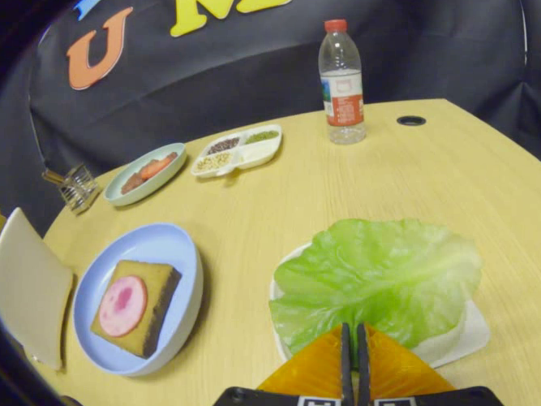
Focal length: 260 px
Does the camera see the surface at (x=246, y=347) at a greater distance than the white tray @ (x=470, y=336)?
Yes
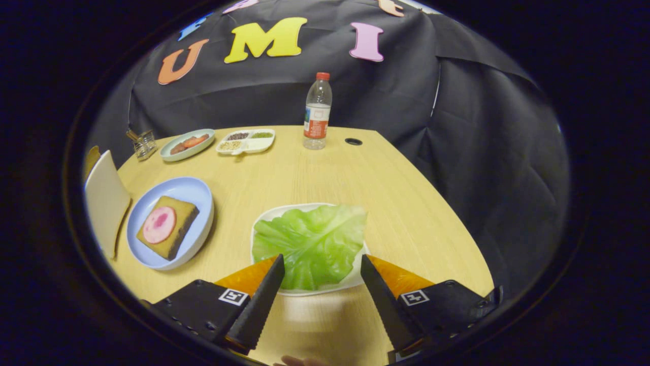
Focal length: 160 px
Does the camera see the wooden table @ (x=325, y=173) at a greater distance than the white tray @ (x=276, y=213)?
Yes
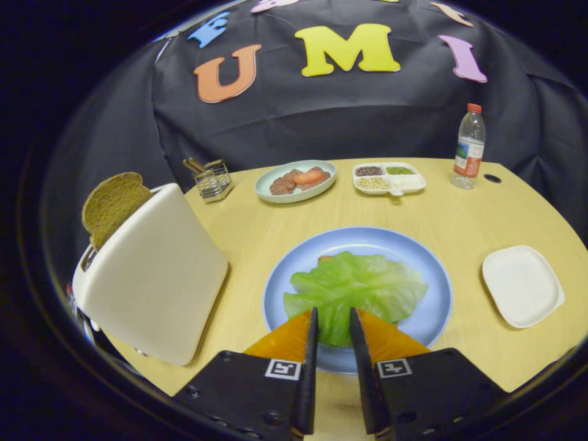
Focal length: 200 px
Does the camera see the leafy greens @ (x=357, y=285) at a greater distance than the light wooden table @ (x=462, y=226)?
No
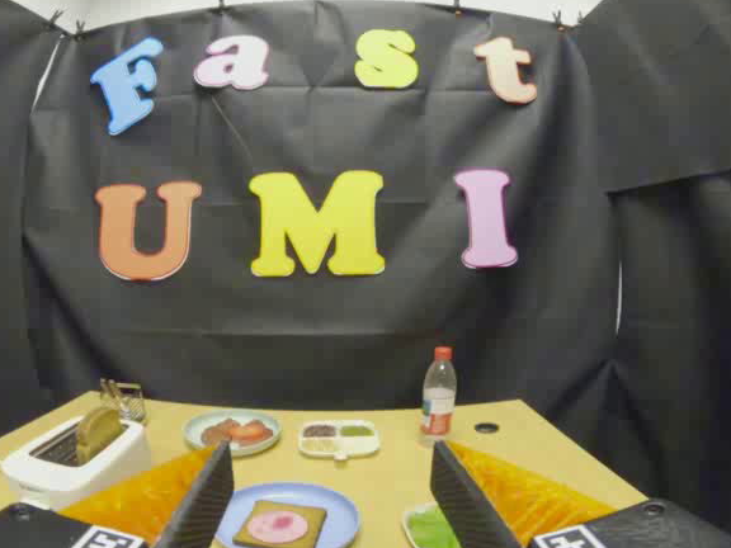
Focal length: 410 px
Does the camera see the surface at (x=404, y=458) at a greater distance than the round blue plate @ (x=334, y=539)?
Yes
